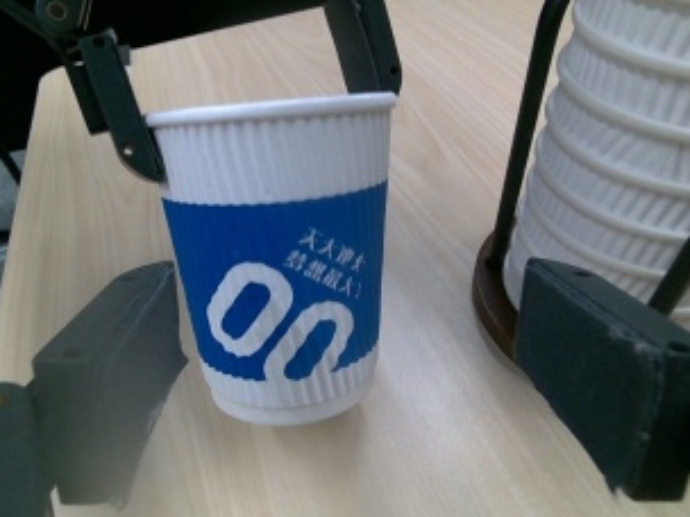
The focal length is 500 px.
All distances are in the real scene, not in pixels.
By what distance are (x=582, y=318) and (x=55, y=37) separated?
131mm

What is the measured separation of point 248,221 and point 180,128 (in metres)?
0.03

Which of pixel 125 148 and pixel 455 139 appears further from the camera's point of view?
pixel 455 139

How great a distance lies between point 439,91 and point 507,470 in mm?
267

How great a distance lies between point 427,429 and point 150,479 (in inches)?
4.01

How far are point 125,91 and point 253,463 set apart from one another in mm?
130

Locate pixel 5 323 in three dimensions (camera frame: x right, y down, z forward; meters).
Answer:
(-0.164, 0.031, 0.225)

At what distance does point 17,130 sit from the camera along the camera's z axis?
3.830 ft

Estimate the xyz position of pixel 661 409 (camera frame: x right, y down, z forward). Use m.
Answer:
(0.043, 0.020, 0.070)

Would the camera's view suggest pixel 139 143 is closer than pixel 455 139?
Yes

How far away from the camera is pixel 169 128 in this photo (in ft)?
0.38

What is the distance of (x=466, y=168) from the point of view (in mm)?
292

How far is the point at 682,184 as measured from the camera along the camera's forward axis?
0.433ft

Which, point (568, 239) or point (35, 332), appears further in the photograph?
point (35, 332)

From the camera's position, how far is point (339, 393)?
0.14 m

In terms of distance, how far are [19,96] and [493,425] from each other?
1.31 m

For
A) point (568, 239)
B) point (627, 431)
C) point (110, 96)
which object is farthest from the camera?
point (568, 239)

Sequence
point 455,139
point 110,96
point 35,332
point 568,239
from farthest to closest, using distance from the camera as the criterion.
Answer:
point 455,139 > point 35,332 > point 568,239 > point 110,96

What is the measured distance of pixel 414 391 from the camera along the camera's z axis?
194mm

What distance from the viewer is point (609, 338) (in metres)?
0.08

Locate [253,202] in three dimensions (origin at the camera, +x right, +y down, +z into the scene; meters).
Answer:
(-0.022, -0.013, 0.114)

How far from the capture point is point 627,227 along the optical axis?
5.77 inches

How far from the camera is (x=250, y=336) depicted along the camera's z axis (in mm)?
131
